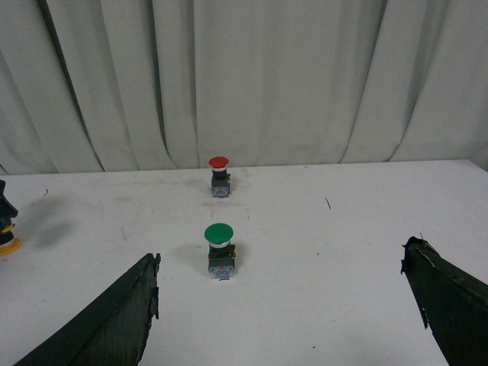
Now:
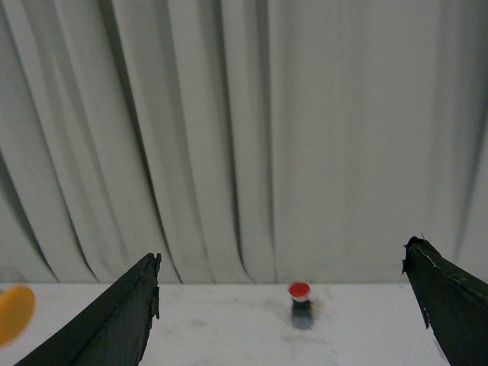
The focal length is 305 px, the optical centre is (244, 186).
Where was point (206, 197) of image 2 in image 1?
[126, 74]
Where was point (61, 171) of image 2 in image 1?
out of view
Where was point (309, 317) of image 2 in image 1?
[227, 187]
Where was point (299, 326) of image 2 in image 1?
[218, 195]
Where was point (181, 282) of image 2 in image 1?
[103, 169]
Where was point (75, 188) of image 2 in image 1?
out of view
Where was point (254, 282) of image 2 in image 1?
[177, 167]
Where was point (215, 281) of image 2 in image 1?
[139, 167]
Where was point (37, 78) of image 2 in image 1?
out of view
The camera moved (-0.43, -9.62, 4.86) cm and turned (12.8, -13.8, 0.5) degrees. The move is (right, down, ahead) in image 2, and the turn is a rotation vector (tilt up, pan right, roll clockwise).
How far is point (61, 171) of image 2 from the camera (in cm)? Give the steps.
Same point in image 1: out of view, so can't triangulate
Depth by eye ≈ 64.0 cm
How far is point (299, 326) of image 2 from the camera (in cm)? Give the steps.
Same point in image 1: (218, 195)
Lens distortion: small
With the camera's turn undone = (218, 195) rotated by (-12.8, 13.8, -0.5) degrees = (293, 265)
Disparity in y = 265 − 326 = -61 px
Pixels from centre = 265 − 186 = 79 px
Depth = (focal length × move down − pixels from centre × move ahead) / disparity = (305 × (-9.62) − 79 × 4.86) / (-61) = (-2934.1 − 383.94) / (-61) = -3318.04 / (-61) = 54.4 cm
